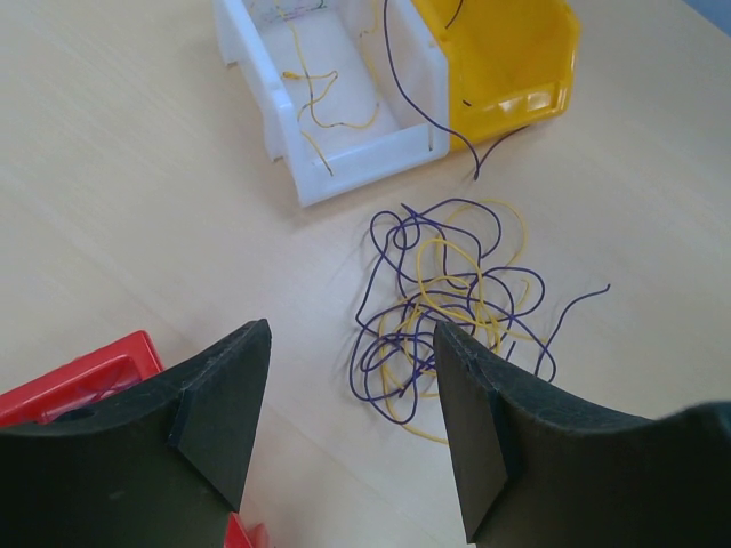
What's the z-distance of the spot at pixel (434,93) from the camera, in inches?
Approximately 11.9 in.
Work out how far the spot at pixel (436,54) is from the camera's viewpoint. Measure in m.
Approximately 0.292 m.
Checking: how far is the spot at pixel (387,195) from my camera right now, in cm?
Approximately 34.4 cm.
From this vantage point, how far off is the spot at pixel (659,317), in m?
Approximately 0.364 m.
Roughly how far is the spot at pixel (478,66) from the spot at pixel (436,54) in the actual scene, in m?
Approximately 0.124 m.
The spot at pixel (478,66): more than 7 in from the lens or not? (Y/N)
Y.
